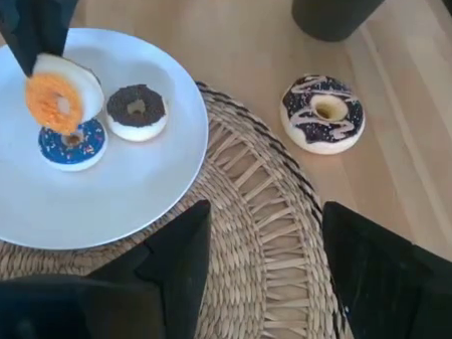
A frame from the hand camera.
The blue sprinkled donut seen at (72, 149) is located 19.2 centimeters from the end effector's fingertips.
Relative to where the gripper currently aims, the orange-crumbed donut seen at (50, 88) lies 12.4 centimeters to the left and 3.3 centimeters up.
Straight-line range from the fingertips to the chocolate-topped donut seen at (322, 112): 22.6 centimeters.
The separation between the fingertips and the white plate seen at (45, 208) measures 20.2 centimeters.
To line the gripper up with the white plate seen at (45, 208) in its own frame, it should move 15.4 centimeters to the left and 5.5 centimeters down.
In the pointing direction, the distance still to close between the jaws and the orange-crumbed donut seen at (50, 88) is 10.3 centimeters.
